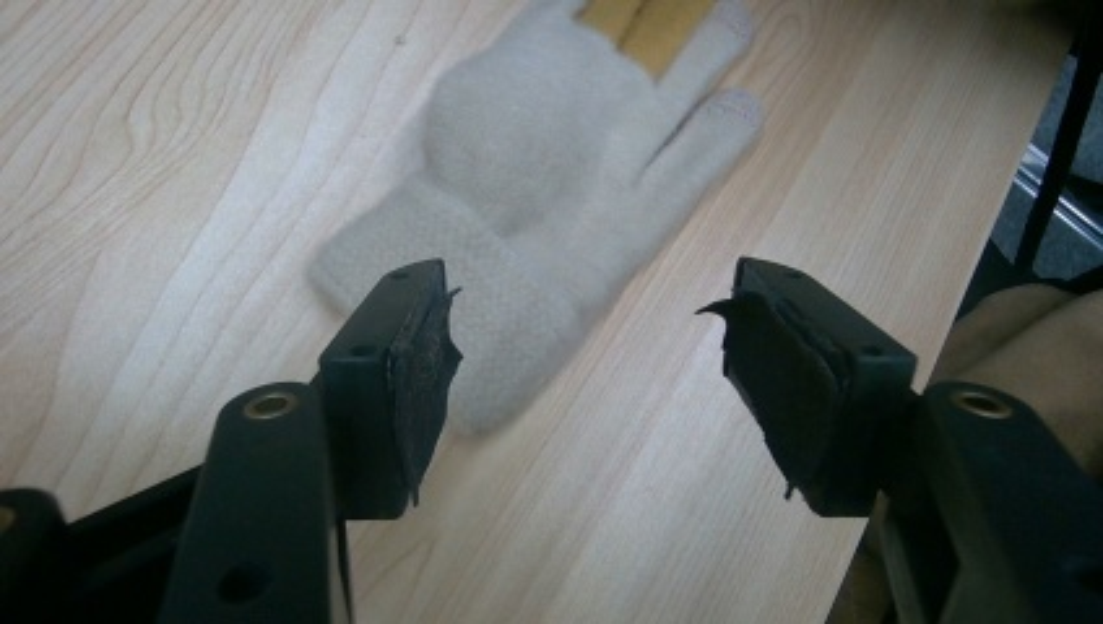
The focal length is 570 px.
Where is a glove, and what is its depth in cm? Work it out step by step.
Location: (581, 149)
Endpoints: (441, 82), (647, 258)
Apparent size = √((647 - 441)² + (258 - 82)²) = 271 px
Real size ≈ 9.1 cm
Distance from the camera = focal length · real size / apparent size = 570 · 9.1 / 271 = 19.1 cm
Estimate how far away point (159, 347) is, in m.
0.170
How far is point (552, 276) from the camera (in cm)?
18.4
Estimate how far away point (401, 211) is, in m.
0.174
